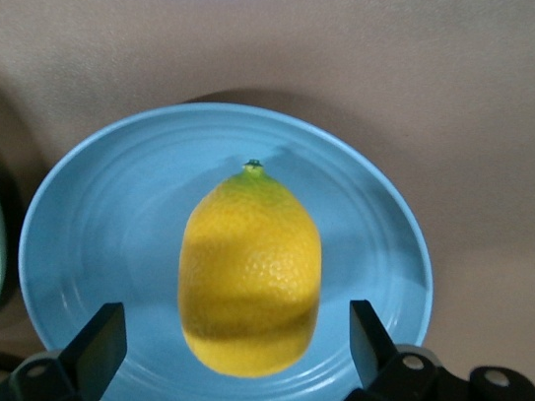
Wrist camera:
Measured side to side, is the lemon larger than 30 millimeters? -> yes
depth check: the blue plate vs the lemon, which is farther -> the blue plate
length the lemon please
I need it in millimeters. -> 88 millimeters
